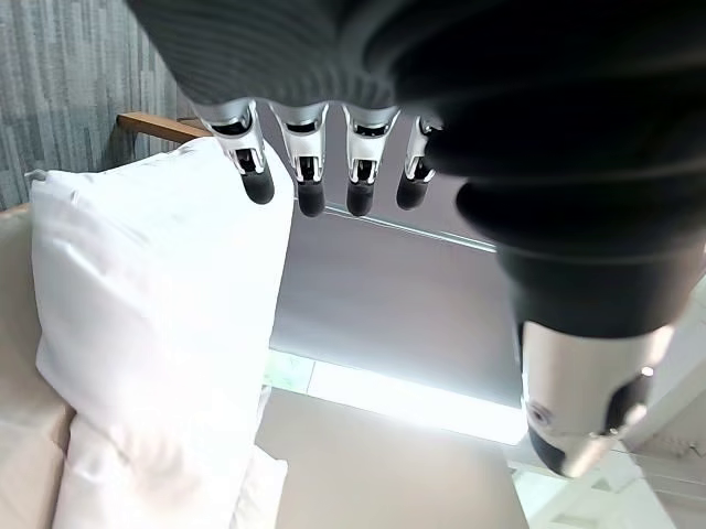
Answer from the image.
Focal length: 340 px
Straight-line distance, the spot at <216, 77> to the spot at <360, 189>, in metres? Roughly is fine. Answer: Just about 0.09 metres.
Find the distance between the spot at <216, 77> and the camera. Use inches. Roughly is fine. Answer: That's 3 inches.
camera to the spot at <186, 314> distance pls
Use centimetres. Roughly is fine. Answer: About 39 centimetres from the camera.
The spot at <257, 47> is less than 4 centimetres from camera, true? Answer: No
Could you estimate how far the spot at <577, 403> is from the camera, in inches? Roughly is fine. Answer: About 3 inches from the camera.
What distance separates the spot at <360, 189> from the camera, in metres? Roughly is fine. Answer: The camera is 0.17 metres from the spot at <360, 189>.
